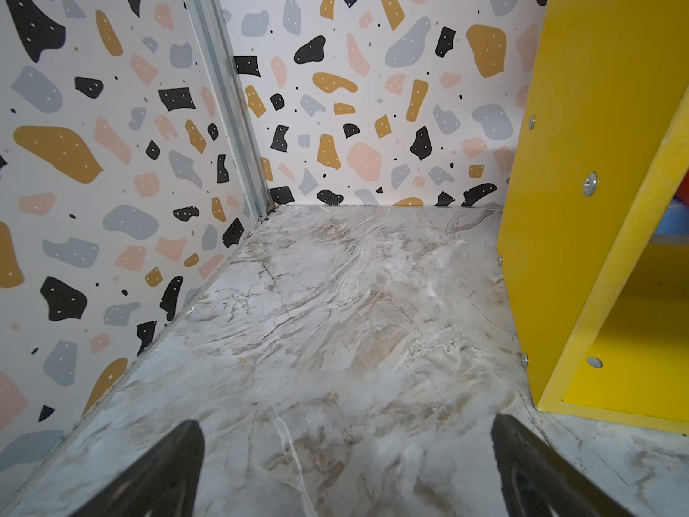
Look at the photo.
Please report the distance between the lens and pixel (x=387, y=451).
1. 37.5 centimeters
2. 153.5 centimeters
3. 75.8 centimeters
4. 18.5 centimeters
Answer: 4. 18.5 centimeters
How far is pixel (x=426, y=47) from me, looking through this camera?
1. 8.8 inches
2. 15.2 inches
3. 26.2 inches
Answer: 2. 15.2 inches
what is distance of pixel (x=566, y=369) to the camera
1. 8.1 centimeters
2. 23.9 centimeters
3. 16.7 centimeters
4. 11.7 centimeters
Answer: 3. 16.7 centimeters
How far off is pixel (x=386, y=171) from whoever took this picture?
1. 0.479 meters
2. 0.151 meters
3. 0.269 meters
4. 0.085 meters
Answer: 1. 0.479 meters
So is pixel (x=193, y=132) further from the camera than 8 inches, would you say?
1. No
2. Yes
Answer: 2. Yes
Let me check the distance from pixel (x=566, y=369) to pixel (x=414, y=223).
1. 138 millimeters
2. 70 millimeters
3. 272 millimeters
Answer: 3. 272 millimeters
